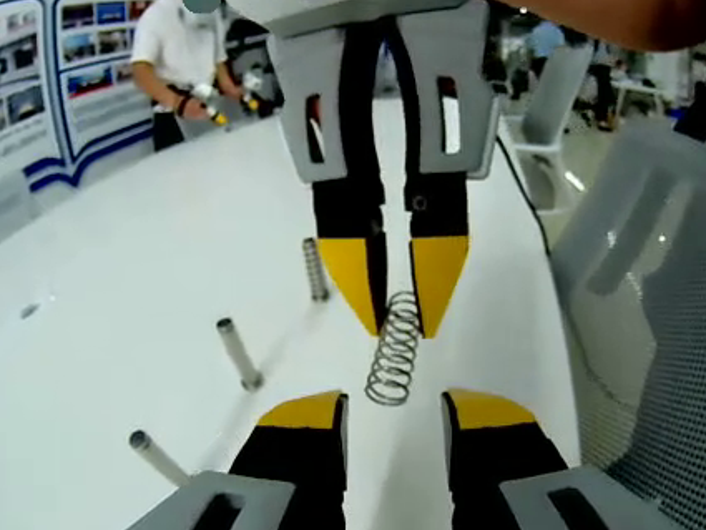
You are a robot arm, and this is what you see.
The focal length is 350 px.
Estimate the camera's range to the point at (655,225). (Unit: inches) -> about 7.4 inches
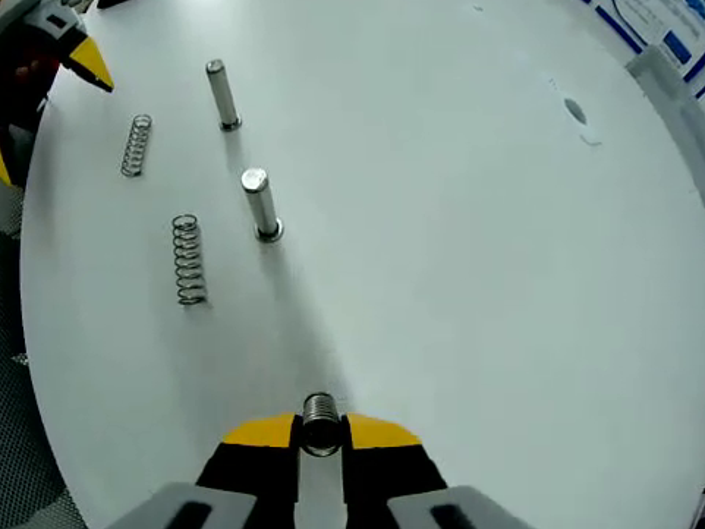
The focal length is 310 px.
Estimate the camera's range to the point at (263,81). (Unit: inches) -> about 8.3 inches
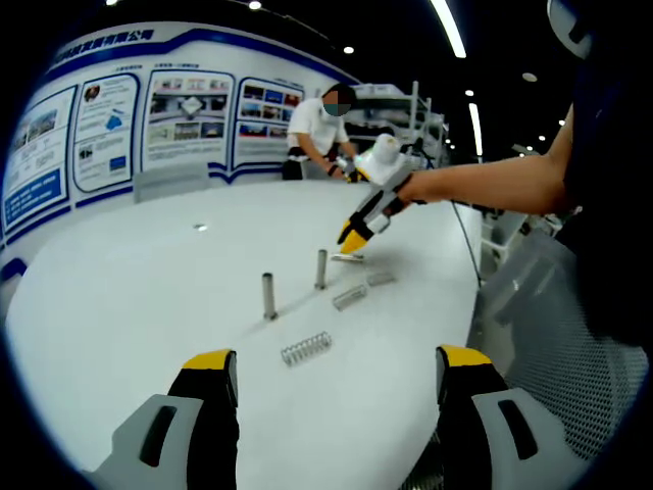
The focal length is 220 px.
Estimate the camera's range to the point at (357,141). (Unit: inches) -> about 98.6 inches
